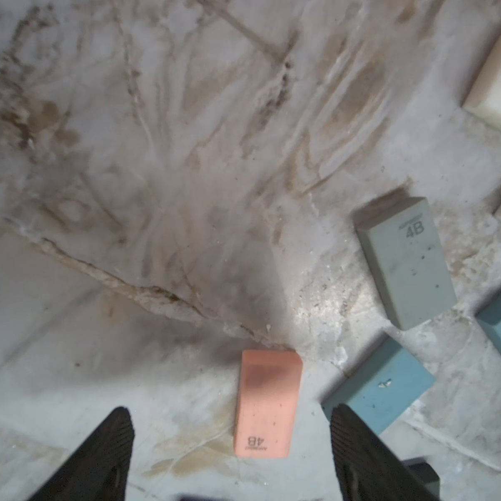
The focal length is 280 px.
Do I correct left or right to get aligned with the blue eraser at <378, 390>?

Right, as far as I can tell.

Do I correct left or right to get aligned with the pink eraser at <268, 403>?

Right, as far as I can tell.

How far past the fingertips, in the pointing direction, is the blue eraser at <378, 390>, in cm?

About 2.2 centimetres along the axis.

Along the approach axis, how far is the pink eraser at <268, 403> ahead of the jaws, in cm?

1.8 centimetres.

